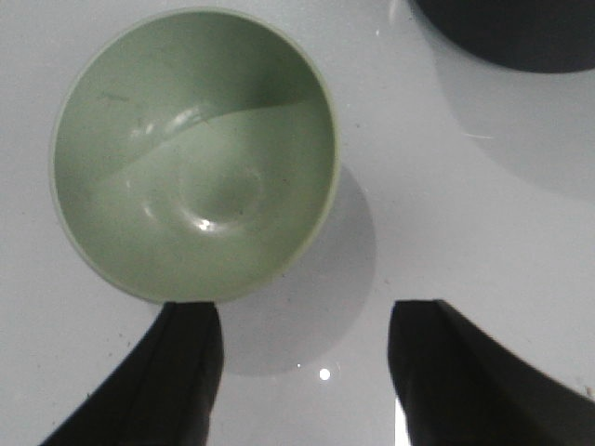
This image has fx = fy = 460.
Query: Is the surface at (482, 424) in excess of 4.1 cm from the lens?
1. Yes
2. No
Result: 1
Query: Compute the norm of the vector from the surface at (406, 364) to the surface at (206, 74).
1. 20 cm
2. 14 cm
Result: 1
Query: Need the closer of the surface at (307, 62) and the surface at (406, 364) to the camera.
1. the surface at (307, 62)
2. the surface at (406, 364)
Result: 2
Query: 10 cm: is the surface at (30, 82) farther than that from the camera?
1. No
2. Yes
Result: 2
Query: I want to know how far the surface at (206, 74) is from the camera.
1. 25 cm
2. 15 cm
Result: 1
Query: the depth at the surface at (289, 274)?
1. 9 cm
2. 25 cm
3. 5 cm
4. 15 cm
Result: 2
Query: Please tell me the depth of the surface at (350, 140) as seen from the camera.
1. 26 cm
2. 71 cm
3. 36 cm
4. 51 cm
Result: 1
